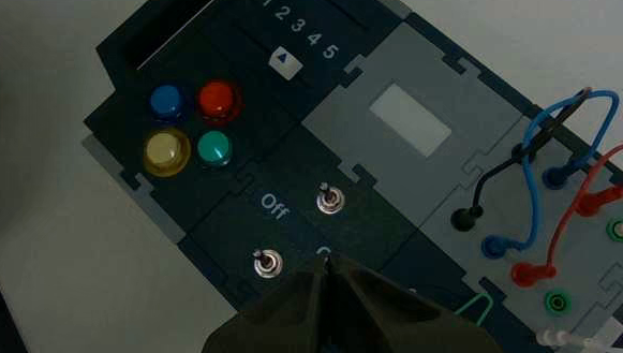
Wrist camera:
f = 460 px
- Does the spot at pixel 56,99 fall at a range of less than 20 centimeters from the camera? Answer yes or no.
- No
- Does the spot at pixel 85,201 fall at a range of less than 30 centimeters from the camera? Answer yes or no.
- No
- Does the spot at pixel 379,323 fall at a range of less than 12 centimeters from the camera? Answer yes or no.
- Yes
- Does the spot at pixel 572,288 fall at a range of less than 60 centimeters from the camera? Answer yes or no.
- Yes
